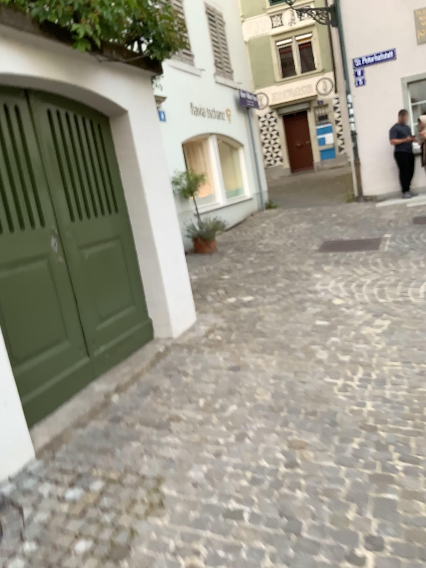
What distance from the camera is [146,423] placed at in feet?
8.73

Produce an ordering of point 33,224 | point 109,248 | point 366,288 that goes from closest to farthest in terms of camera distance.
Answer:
point 33,224
point 109,248
point 366,288

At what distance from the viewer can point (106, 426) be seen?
2.67 meters

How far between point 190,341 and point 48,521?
6.54ft

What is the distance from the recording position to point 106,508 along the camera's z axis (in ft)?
6.64

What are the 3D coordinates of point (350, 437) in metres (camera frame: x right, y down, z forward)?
(0.67, 0.76, 2.35)

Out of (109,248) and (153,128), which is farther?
(153,128)

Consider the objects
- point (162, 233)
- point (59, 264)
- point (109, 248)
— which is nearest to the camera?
point (59, 264)

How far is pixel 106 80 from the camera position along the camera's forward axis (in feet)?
11.0

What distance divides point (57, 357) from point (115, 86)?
6.39 ft

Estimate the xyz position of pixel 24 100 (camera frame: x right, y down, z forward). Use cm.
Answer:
(-113, -109, 286)

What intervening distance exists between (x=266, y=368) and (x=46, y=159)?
6.41 feet

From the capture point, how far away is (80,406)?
2.90m

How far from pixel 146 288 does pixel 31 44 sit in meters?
1.88

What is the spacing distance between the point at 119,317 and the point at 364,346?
1802mm

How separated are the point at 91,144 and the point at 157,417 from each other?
6.54ft

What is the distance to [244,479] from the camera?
2127 mm

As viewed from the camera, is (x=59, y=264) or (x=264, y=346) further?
(x=264, y=346)

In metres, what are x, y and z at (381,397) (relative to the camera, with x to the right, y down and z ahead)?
(0.94, 0.65, 2.69)

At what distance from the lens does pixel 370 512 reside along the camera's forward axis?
186 cm

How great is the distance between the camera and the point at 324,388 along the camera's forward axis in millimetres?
2857

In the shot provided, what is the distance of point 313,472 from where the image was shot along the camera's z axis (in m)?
2.12
